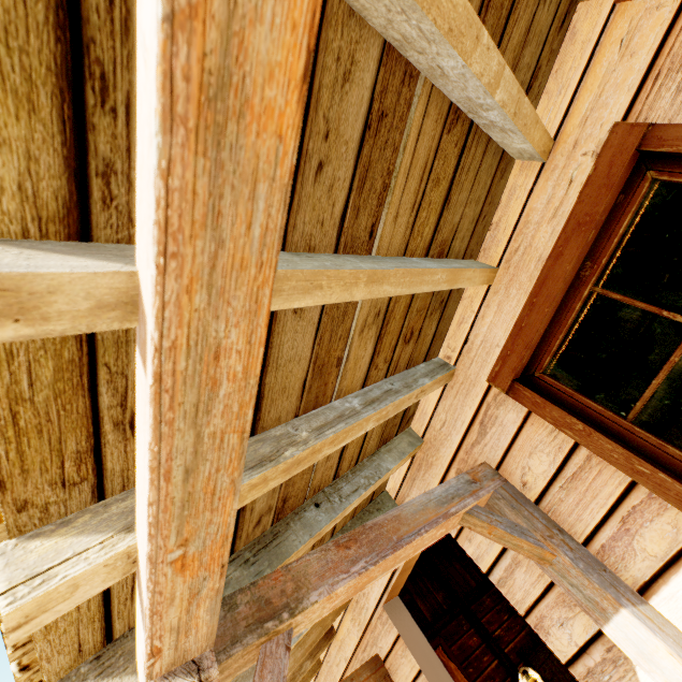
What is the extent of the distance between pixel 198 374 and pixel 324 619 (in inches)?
148

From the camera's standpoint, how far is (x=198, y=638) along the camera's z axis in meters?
0.91

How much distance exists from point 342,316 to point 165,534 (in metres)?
0.92

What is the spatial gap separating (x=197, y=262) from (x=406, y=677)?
3.95m

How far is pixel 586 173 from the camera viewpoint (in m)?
1.73

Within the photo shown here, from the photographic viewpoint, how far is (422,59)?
1014 mm

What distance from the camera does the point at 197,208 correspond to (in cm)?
44

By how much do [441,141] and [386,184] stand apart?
365mm

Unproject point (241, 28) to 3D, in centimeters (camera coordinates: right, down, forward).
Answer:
(-11, -35, 38)

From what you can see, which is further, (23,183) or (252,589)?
(252,589)

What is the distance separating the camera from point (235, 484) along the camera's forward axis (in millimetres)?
715

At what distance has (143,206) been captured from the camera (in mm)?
486

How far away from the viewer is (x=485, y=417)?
7.33ft

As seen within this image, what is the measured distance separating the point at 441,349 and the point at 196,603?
206 centimetres

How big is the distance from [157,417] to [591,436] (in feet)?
6.54

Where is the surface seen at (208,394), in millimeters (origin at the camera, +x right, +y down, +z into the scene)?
(-222, 90, 578)

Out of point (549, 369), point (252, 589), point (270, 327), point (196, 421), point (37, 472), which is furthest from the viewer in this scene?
point (549, 369)

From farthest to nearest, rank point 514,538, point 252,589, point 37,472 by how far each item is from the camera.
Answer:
point 514,538 > point 252,589 > point 37,472

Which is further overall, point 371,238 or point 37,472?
point 371,238

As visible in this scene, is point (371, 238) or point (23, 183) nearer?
point (23, 183)

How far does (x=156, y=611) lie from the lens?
0.77 m

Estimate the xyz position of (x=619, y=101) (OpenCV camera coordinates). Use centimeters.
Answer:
(130, -112, 161)

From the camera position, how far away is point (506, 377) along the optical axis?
208 cm
